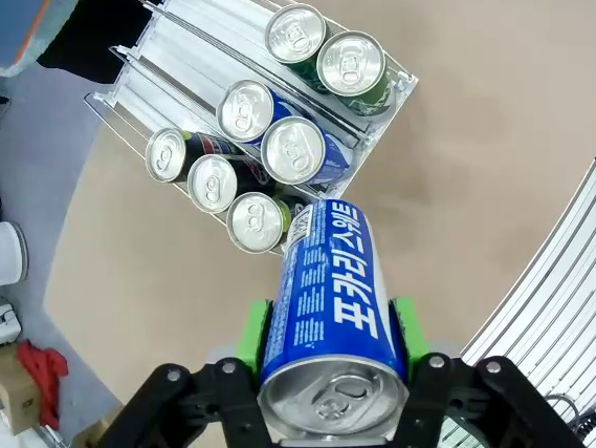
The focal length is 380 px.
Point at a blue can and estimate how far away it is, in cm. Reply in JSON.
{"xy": [329, 270], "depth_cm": 14.1}
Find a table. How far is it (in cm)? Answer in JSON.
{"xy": [500, 70], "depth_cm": 37.6}
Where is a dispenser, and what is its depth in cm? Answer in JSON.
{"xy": [197, 24], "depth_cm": 44.9}
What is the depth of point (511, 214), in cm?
38.2
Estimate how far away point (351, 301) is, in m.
0.125
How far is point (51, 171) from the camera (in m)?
1.652
